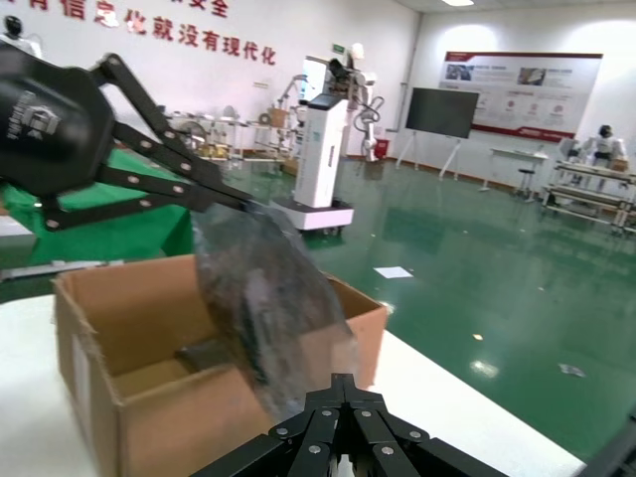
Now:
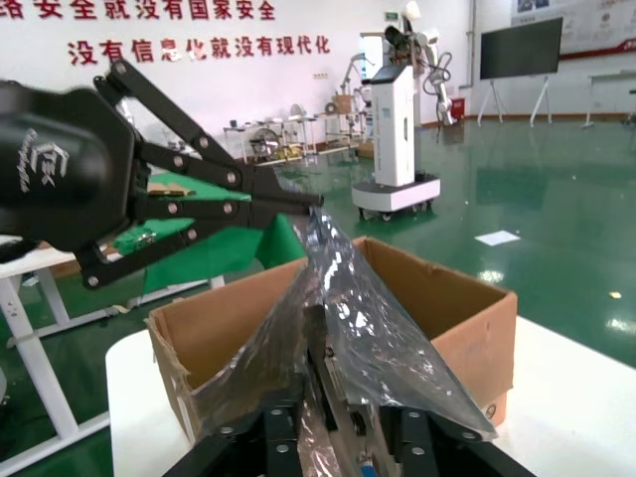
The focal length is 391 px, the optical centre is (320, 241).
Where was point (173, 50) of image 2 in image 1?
[110, 15]
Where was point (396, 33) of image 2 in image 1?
[339, 66]
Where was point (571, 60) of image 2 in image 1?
[480, 131]
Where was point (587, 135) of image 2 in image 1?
[482, 198]
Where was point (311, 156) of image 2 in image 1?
[236, 160]
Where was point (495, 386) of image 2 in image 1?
[359, 379]
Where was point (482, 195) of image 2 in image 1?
[388, 231]
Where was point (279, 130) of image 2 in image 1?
[208, 127]
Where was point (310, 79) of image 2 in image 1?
[250, 86]
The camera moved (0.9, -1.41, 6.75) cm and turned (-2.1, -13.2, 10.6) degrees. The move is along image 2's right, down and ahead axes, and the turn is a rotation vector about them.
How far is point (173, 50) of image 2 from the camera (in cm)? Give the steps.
Same point in image 1: (110, 15)
Lens distortion: small
Corrected for the turn = (110, 15) rotated by (2.1, 13.2, -10.6) degrees = (177, 51)
Shift in x = 177 - 173 = 4 px, too small to triangulate
Depth ~ 501.0 cm
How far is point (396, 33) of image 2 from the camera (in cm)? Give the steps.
Same point in image 1: (339, 66)
Lens distortion: small
Corrected for the turn = (339, 66) rotated by (2.1, 13.2, -10.6) degrees = (396, 34)
Shift in y = 34 - 33 = 1 px, too small to triangulate
Depth ~ 296.2 cm
